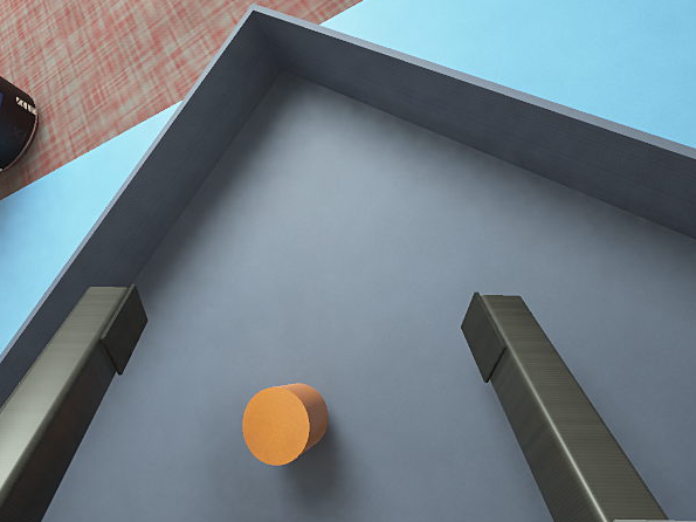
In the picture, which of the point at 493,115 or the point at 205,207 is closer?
the point at 493,115

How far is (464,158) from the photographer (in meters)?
0.156

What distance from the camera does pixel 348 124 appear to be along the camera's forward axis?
172mm

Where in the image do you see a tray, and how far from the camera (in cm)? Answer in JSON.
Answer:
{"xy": [364, 290], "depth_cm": 15.0}

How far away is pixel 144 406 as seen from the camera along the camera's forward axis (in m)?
0.156

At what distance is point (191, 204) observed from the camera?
0.179 meters

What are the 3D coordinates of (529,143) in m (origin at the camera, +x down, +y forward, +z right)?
(-0.041, 0.135, 0.062)

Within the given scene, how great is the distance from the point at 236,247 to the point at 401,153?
8.5 centimetres

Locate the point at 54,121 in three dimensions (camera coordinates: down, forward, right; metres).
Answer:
(-0.095, 0.225, -0.199)

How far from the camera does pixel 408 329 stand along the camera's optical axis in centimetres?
14.3

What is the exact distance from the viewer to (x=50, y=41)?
0.249 m

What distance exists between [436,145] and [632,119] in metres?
0.069

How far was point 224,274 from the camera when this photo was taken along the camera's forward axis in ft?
0.541

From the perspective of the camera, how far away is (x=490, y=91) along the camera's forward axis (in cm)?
12.3

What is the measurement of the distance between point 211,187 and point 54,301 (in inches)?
3.39

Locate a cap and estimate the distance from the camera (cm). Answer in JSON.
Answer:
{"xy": [284, 423], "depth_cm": 11.8}

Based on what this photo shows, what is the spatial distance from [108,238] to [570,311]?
0.602 ft
